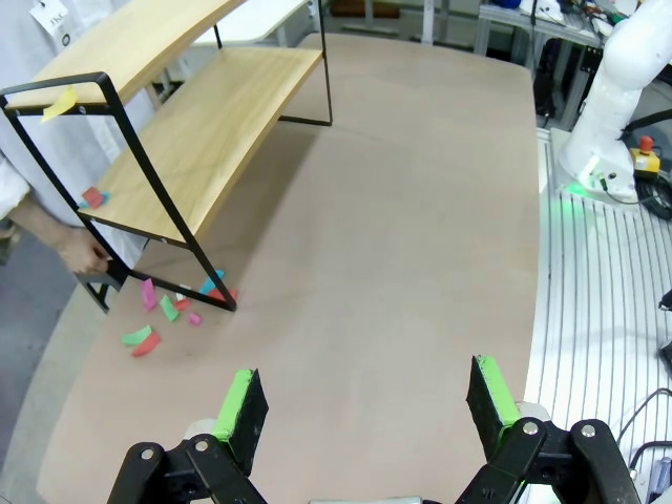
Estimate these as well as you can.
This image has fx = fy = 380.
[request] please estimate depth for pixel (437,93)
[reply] 745mm
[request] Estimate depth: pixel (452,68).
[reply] 804mm
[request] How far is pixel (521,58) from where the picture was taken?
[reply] 2056mm
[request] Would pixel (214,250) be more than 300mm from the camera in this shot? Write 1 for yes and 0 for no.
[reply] 1
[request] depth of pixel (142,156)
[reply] 266mm
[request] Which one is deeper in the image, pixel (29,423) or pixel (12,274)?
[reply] pixel (12,274)
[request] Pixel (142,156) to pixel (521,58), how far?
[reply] 2544mm
